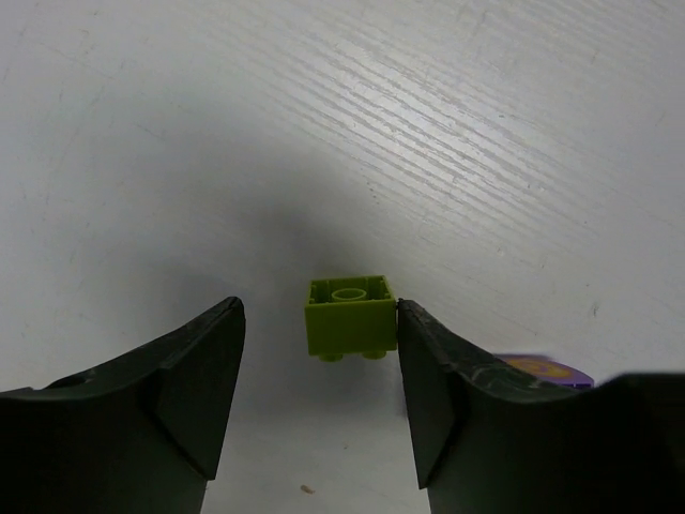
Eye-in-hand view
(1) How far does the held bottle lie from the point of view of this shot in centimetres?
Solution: held bottle not visible
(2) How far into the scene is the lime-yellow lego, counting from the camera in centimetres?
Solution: 14.5 centimetres
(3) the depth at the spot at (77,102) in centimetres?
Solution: 15.9 centimetres
